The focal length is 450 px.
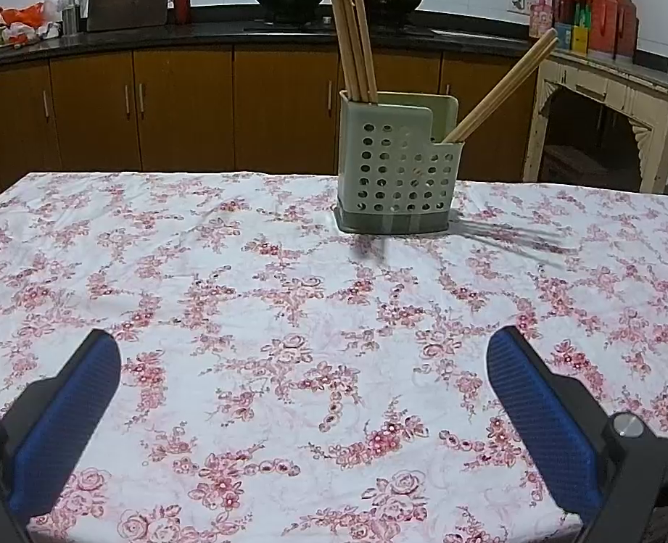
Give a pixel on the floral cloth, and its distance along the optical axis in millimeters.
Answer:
(233, 317), 355 millimeters

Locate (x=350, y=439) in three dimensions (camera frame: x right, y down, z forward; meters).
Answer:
(0.011, 0.105, 0.265)

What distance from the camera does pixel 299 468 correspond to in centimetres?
24.4

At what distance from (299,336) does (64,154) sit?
5.502 ft

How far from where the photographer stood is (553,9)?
5.750ft

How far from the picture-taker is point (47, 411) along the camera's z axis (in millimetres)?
77

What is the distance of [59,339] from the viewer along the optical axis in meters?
0.304

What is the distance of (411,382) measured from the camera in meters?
0.308

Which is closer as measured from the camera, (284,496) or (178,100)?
(284,496)

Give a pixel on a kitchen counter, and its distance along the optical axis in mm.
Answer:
[16, 48], 1386 mm

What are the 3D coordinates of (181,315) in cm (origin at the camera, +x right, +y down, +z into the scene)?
(-12.3, 3.8, 34.8)

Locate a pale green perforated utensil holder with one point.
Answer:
[397, 168]

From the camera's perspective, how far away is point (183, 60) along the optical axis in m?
1.386

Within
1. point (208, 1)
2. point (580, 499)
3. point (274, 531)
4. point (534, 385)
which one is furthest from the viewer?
point (208, 1)

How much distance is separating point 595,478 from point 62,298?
393 mm

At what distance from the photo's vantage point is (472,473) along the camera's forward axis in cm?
24.4

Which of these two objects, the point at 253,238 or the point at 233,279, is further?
the point at 253,238

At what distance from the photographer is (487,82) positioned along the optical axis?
4.936ft

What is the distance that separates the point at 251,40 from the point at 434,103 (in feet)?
3.805

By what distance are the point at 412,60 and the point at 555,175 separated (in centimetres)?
66.1
